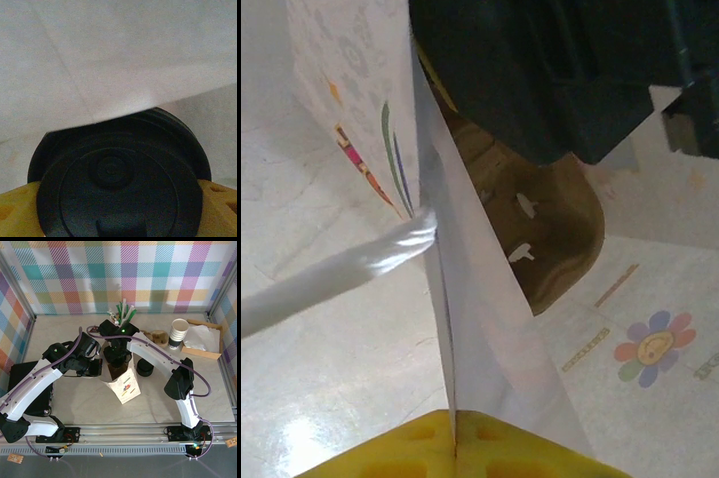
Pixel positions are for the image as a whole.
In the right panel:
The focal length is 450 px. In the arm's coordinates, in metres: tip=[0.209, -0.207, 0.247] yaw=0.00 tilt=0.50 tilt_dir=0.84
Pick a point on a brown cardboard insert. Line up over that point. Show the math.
Brown cardboard insert: at (551, 223)
Going straight down, the gripper lands at: (339, 290)
Offset right in the image ≈ 0.135 m
Offset up in the image ≈ 0.043 m
Image right, in the arm's axes = (cos(yaw), sin(yaw)) = (cos(0.00), sin(0.00)) = (1.000, 0.000)
Image up, in the arm's axes = (-sin(yaw), cos(yaw)) = (0.000, 1.000)
Move = offset right · image right + offset up · image up = 0.135 · (1.000, 0.000) + 0.043 · (0.000, 1.000) = (0.135, 0.043) m
New position = tip + move = (0.209, -0.207) + (0.135, 0.043) = (0.344, -0.164) m
Distance to move = √(0.135² + 0.043²) = 0.142 m
Lined up before moving (within 0.02 m)? 0.142 ≥ 0.02, so no
